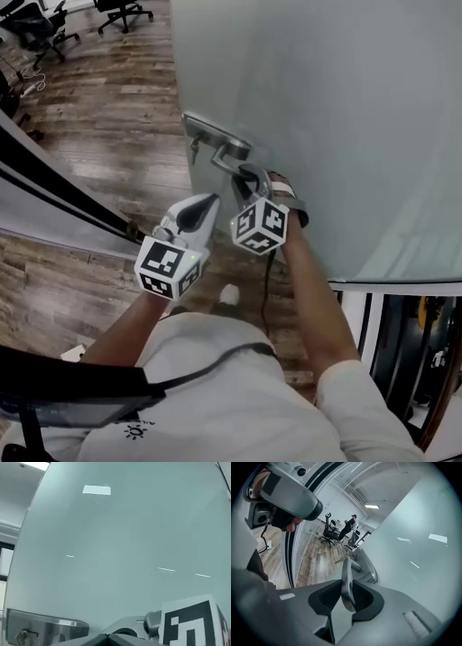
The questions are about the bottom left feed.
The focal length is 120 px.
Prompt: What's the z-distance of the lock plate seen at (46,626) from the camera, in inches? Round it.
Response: Around 8 inches

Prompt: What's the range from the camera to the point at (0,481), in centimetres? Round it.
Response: Around 209 centimetres

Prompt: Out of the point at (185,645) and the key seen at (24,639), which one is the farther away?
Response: The key seen at (24,639)

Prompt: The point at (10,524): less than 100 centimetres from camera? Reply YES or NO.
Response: NO

